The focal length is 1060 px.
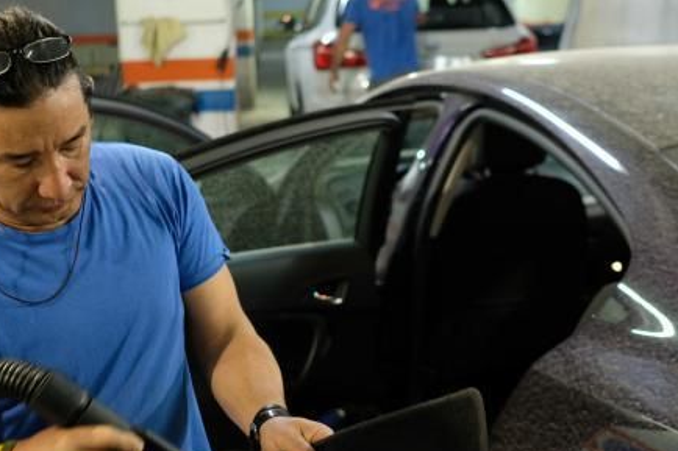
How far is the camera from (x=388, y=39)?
323 inches

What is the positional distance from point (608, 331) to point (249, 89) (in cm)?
1349

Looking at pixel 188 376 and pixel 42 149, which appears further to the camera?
pixel 188 376

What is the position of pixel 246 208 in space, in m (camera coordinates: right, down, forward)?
(-0.31, -0.06, 3.55)

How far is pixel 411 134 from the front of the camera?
5532 millimetres

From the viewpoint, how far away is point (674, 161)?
6.52ft

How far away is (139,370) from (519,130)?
119 cm

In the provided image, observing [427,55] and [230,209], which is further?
[427,55]

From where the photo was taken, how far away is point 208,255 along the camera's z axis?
178 cm

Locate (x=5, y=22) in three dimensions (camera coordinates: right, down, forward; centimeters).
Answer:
(-46, -28, 148)

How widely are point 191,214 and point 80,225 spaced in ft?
0.73

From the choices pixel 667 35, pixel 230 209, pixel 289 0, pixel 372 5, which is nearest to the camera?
pixel 230 209

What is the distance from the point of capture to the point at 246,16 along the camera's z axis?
49.4ft

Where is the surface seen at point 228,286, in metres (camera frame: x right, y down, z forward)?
(-0.19, 0.10, 1.83)

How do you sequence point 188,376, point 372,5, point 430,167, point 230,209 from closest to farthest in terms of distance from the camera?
point 188,376, point 430,167, point 230,209, point 372,5

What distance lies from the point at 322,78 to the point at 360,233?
625 centimetres

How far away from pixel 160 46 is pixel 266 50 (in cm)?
1472

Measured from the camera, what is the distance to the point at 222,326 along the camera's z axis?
1819 millimetres

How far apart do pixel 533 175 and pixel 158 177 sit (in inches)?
60.7

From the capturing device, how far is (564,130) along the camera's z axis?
7.31 ft

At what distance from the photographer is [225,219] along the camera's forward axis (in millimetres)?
3466

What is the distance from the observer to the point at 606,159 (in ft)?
6.88

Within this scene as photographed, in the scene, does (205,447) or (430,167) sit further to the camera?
(430,167)
